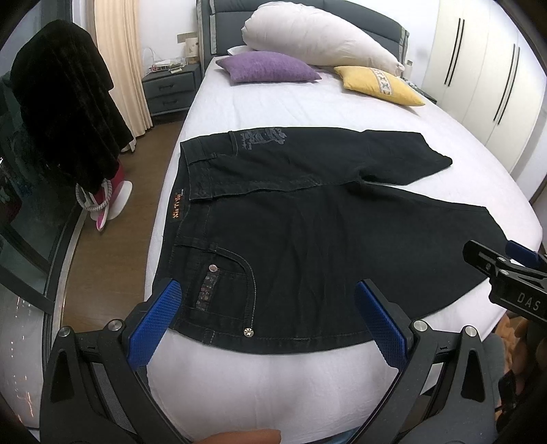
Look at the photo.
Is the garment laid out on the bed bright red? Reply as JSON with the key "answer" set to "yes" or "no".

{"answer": "no"}

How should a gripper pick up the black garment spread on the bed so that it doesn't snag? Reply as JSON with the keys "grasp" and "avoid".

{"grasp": "pinch a fold of the fabric and lift slowly", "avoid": "pulling on the metal buttons or the patch"}

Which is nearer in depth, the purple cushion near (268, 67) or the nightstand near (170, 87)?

The purple cushion.

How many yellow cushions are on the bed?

Just one

